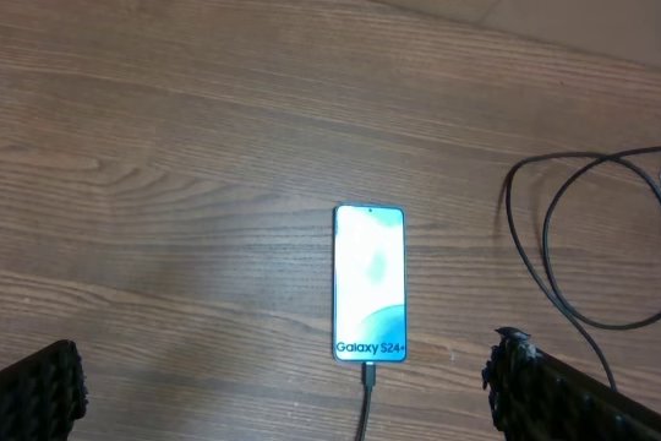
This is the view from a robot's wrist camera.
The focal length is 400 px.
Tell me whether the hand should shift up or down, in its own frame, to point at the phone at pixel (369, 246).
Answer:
down
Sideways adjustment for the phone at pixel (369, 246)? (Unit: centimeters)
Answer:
right 9.8
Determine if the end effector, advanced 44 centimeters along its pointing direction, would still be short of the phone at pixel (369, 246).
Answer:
No
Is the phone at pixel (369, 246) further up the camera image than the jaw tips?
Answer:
Yes
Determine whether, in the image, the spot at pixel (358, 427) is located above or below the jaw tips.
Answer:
Below
